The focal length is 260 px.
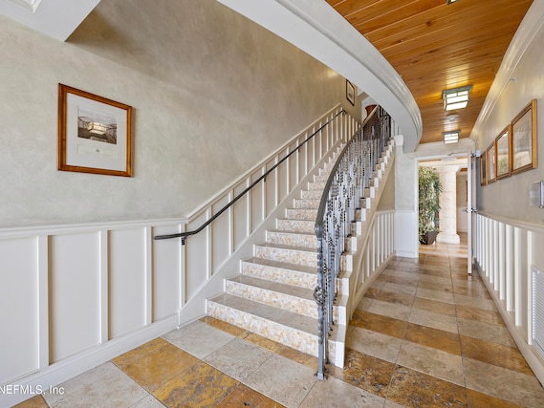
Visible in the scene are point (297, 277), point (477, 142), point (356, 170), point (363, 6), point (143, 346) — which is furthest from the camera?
point (477, 142)

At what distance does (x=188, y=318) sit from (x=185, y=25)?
2.79m

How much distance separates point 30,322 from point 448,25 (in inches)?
130

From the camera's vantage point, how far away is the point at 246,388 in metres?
1.60

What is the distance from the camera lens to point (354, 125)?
667 centimetres

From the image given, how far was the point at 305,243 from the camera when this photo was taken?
3098 mm

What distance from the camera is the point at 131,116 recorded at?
6.60ft

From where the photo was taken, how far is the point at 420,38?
6.52 ft

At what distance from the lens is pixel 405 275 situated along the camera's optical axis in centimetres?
405

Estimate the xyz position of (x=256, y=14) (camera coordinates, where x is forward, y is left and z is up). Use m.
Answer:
(1.42, 0.09, 1.04)

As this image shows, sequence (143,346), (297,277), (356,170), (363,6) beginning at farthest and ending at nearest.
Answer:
(356,170), (297,277), (143,346), (363,6)

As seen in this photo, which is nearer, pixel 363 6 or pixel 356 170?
pixel 363 6

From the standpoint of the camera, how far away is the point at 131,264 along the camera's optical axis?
202 cm

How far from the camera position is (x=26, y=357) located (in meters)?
1.51

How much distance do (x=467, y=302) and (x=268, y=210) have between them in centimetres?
253

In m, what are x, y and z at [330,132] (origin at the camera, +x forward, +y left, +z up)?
(5.24, -1.16, 1.43)

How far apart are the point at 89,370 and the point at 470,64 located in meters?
3.95

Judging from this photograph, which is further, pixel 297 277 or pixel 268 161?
pixel 268 161

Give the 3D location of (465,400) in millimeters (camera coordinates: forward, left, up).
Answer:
(1517, -1102, -1127)

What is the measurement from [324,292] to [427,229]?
629cm

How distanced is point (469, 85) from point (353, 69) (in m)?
1.65

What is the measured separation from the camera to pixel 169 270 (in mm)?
2289

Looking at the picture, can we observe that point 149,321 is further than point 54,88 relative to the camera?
Yes
